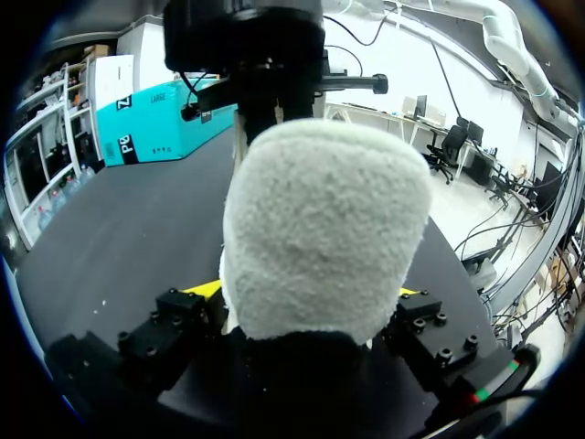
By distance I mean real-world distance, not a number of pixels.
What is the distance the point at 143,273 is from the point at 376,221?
0.574 ft

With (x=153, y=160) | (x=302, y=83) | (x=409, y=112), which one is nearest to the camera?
(x=302, y=83)

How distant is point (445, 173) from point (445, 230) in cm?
150.4

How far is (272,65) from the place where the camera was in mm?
86

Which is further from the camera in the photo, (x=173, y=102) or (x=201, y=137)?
(x=201, y=137)

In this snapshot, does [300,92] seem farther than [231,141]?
No

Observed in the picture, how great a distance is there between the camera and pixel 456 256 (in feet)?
0.53

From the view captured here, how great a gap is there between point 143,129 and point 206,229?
0.30m

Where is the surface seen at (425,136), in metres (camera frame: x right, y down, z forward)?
(2.368, -1.444, 2.759)

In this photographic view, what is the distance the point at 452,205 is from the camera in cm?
186.9

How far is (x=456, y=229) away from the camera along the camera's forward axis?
1489 mm

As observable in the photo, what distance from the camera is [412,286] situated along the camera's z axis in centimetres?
13.3

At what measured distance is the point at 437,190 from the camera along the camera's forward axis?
7.028ft

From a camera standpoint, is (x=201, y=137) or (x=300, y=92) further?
(x=201, y=137)

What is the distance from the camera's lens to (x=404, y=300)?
0.07m

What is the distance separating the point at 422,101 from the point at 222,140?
3.10 metres

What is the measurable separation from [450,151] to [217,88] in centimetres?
315.0

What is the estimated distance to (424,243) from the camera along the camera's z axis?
177 mm

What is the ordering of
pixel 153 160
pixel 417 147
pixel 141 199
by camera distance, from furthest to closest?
1. pixel 417 147
2. pixel 153 160
3. pixel 141 199

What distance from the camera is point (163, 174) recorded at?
0.865 ft

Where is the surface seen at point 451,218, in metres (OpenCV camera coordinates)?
(1.714, 0.034, 1.639)

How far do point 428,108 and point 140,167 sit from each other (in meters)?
3.87

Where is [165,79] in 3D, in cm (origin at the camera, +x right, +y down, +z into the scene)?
(-217.3, -225.3, 201.7)
